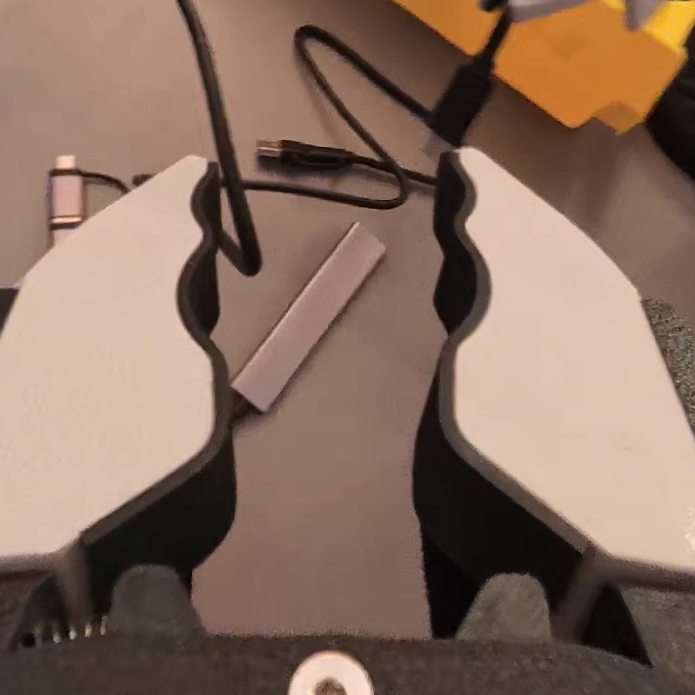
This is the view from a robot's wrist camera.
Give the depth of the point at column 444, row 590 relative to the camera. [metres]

0.348 m.

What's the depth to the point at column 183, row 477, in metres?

0.072 m.

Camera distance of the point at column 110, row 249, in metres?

0.098 m.

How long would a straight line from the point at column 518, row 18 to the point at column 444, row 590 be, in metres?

0.263 m.

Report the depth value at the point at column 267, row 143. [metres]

0.354 m.

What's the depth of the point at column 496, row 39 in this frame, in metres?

0.172 m.

